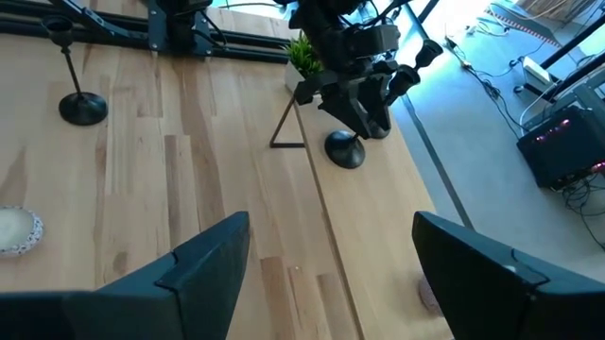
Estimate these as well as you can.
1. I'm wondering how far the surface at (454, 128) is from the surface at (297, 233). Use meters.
2.30
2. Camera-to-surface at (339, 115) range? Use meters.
0.42
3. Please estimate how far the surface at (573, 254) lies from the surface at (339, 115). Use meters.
2.66
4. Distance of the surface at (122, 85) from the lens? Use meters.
0.58
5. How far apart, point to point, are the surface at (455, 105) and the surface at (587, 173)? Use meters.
1.07
